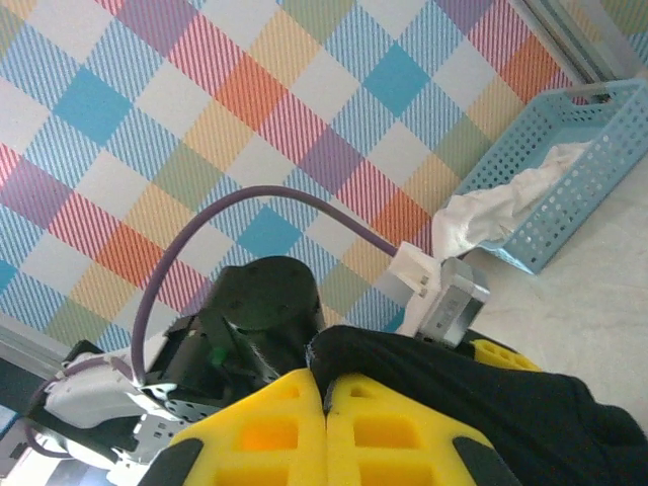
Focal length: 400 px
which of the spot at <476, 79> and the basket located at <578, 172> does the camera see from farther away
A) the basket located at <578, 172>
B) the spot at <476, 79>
B)
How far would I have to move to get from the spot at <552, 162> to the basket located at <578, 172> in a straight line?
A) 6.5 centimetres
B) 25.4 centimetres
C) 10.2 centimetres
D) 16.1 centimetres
A)
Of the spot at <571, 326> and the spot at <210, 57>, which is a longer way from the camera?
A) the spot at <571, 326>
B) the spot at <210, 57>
B)
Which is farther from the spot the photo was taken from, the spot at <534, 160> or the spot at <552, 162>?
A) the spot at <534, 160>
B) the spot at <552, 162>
A)
